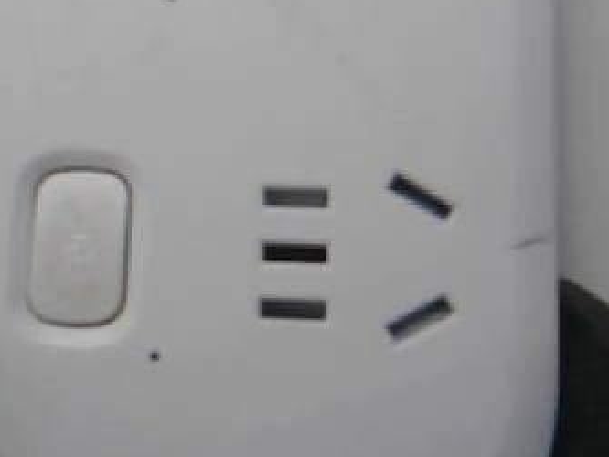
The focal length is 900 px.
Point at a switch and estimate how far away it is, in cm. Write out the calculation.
Location: (83, 205)
Edges: (74, 326), (83, 171)
Apparent size = sqrt((83 - 74)^2 + (326 - 171)^2) = 155 px
True size ≈ 1.7 cm
Distance = focal length * true size / apparent size = 900 * 1.7 / 155 = 9.9 cm
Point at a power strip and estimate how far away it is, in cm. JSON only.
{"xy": [249, 309], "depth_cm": 9.6}
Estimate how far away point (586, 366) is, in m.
0.100
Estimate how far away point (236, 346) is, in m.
0.096
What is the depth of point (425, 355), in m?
0.095
